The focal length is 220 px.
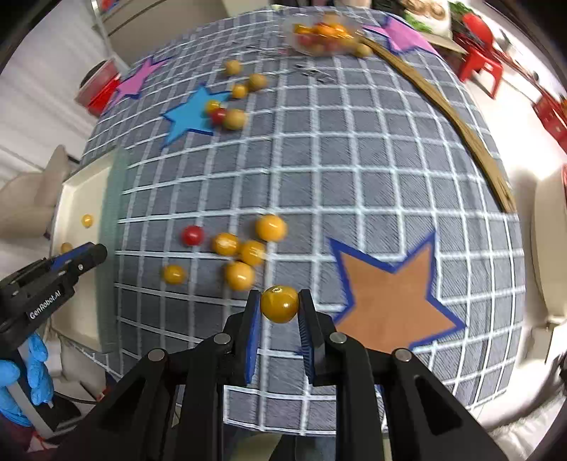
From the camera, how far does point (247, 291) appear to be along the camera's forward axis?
0.623 feet

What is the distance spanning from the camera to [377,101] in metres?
0.204

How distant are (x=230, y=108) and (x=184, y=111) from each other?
8.1cm

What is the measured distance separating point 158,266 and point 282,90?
0.851 feet

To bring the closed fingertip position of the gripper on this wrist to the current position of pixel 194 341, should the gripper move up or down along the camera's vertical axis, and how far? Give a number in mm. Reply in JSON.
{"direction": "down", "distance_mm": 63}

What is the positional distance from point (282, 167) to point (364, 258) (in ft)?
0.383

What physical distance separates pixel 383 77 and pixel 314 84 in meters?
0.104

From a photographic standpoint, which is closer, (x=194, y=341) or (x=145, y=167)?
(x=194, y=341)

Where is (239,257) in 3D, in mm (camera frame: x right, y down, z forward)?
(-35, 15, 198)

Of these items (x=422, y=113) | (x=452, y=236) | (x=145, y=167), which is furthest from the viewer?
(x=145, y=167)

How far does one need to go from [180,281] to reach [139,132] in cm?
26.9

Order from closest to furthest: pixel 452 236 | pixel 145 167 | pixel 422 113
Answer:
pixel 452 236 → pixel 422 113 → pixel 145 167

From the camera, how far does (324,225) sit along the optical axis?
0.190 metres

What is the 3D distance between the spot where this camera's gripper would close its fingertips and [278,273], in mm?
60

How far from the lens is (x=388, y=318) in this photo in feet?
0.532

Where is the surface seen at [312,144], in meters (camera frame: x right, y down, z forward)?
(0.035, -0.100, 0.207)

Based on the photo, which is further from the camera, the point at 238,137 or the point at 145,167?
the point at 145,167

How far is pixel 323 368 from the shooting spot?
63 mm

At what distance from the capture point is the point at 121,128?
0.965 ft

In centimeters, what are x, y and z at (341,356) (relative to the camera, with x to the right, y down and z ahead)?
(2.2, 3.9, 6.5)

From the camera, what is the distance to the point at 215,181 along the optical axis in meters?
0.220

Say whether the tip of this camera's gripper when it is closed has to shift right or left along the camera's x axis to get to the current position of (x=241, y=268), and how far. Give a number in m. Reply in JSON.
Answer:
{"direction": "left", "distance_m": 0.031}

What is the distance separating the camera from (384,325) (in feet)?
0.531

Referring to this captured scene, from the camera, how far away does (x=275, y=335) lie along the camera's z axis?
0.178 meters

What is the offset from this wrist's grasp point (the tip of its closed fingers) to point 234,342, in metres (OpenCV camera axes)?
(-0.017, 0.001, -0.055)

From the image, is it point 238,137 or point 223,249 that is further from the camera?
point 238,137

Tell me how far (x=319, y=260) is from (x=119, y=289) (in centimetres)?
24.6
